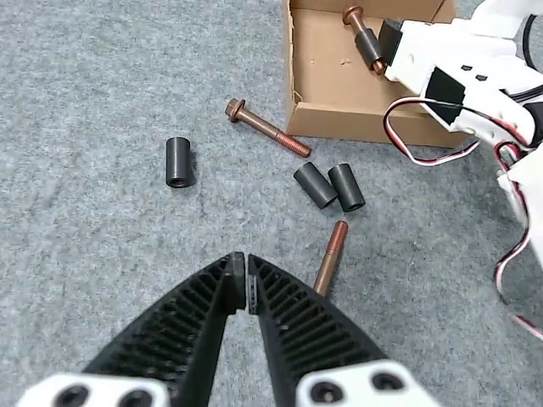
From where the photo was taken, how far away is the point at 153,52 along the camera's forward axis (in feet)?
1.090

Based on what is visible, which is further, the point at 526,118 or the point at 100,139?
the point at 100,139

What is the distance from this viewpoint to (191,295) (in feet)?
0.357

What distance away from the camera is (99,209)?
26.8 cm

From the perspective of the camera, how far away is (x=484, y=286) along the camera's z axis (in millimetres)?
275

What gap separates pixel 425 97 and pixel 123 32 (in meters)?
0.256

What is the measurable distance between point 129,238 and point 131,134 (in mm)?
85

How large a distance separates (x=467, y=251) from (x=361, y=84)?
16.2 cm

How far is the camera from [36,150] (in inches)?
11.18

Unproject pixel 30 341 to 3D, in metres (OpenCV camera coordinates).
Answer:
(-0.138, 0.086, 0.232)

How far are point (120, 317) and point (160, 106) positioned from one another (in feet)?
0.535

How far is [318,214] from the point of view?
0.933ft

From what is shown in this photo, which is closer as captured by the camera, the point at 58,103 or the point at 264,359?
the point at 264,359

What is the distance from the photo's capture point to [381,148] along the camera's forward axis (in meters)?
0.314

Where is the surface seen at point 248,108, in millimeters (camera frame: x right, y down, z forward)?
(-10, -74, 316)

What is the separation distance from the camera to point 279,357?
0.293ft

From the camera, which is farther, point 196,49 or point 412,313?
point 196,49

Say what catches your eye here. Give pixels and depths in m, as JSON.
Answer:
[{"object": "bolt", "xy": [330, 257], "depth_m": 0.267}]
